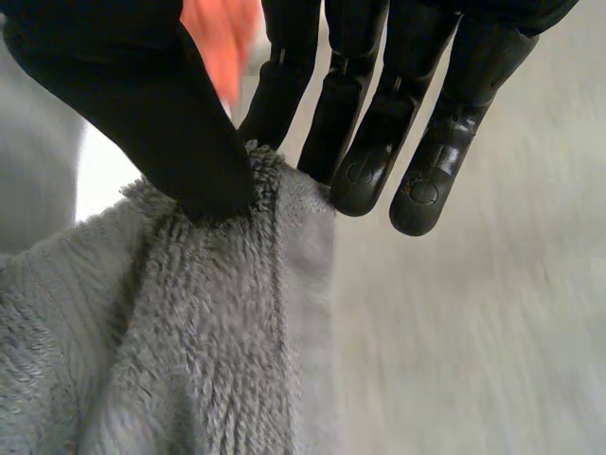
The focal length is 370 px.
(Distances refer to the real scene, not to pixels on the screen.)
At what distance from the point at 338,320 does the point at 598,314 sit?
34.9 cm

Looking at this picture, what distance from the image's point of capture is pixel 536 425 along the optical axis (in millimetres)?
463

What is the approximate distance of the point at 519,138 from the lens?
0.600m

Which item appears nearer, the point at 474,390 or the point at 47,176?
the point at 47,176

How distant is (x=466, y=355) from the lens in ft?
1.692

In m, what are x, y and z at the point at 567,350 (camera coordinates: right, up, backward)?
(0.348, -0.163, -0.480)

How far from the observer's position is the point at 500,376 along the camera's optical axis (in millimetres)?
493

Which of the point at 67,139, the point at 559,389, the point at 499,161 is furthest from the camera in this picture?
the point at 499,161

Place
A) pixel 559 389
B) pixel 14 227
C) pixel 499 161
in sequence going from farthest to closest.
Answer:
pixel 499 161 > pixel 559 389 > pixel 14 227

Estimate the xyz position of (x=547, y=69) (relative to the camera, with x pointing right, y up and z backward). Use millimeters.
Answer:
(420, 262, -625)

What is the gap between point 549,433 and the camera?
45.6 centimetres

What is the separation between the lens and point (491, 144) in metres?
0.611

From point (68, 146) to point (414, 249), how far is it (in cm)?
48.1

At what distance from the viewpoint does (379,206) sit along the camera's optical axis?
638 mm

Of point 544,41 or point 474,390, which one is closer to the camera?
point 474,390

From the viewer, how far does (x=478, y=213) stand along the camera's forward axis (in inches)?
22.79

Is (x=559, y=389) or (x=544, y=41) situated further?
(x=544, y=41)

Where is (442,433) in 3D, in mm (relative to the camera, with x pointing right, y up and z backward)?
(190, -278, -492)

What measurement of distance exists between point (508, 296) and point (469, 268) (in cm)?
6.4

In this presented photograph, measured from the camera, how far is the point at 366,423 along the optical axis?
0.525m

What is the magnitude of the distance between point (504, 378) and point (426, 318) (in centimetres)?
12.2

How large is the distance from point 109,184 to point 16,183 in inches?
3.59

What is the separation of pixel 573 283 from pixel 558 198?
5.04 inches
